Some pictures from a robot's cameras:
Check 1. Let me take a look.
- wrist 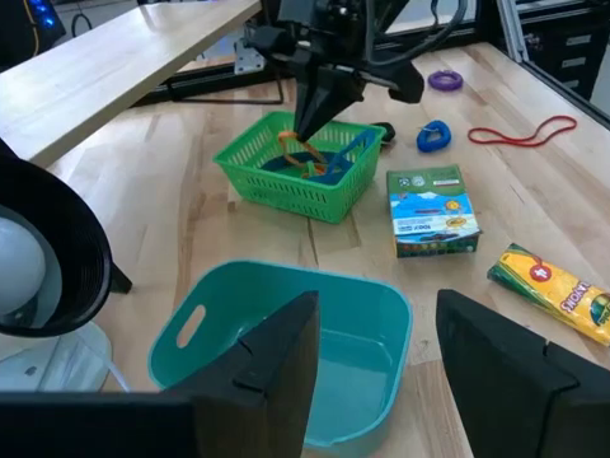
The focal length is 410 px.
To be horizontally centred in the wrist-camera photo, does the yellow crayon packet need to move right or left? left
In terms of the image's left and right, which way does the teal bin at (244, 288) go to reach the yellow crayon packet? right
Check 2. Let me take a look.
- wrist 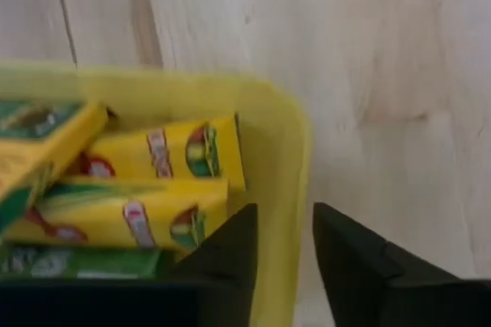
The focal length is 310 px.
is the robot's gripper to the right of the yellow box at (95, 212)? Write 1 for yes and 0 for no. 1
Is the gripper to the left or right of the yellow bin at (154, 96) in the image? right
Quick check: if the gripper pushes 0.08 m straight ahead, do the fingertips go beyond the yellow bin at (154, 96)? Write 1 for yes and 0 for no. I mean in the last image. 1
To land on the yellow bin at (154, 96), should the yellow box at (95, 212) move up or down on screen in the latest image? up
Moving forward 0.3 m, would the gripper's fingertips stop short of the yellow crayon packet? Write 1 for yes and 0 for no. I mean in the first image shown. 0
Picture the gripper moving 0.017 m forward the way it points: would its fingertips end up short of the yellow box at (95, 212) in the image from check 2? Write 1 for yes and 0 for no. 0
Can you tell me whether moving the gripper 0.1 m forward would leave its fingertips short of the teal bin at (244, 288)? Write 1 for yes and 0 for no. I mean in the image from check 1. 1
